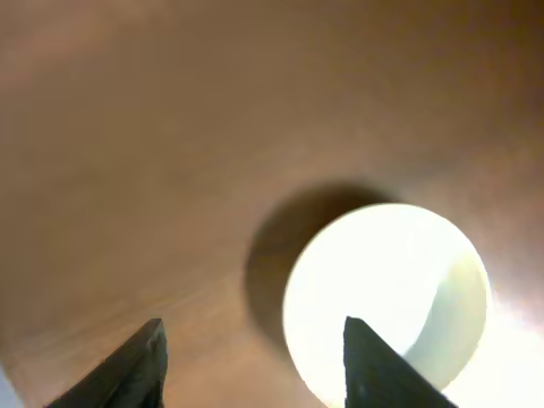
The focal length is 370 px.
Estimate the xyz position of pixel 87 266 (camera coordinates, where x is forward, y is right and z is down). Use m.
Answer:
(0.357, -0.185, 0.063)

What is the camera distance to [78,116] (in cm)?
35.2

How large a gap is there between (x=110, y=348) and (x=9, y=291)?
0.115 m

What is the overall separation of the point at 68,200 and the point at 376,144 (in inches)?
12.64

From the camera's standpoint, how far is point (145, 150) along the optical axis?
36.2 centimetres

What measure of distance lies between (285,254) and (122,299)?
6.74 inches

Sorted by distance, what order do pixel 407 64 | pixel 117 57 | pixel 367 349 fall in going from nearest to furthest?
pixel 367 349 → pixel 117 57 → pixel 407 64

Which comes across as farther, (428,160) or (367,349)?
(428,160)

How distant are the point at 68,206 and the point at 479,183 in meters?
0.433

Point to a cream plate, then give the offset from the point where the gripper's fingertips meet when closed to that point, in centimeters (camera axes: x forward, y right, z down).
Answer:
(387, 306), offset (30.6, 12.9, 7.5)

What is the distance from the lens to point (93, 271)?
0.357 m

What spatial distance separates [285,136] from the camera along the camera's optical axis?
1.252 ft

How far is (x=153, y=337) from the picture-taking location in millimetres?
80

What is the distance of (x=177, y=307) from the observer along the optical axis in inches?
14.57

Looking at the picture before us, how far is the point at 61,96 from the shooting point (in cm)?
34.9

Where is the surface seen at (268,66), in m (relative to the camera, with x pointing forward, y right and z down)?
(0.377, -0.005, -0.141)

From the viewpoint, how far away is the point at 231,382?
1.247 feet

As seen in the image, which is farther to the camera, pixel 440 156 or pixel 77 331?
pixel 440 156
